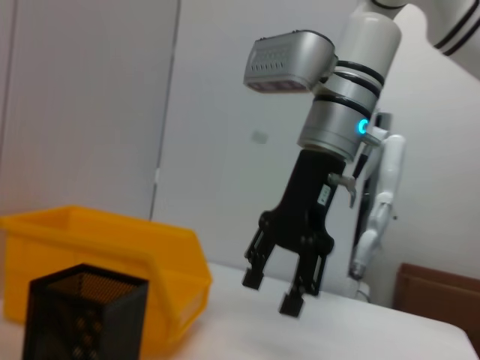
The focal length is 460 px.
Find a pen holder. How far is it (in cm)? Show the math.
Pixel: (79, 316)
Endpoints: (26, 312), (145, 312)
Size in pixels = 145 - 26 = 119 px
Physical size: about 9.5 cm
Distance = focal length * physical size / size in pixels = 460 * 9.5 / 119 = 36.7 cm
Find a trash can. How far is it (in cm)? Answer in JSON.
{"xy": [113, 248], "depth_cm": 47.4}
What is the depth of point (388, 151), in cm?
230.2
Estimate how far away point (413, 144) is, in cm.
273.5
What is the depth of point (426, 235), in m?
2.77
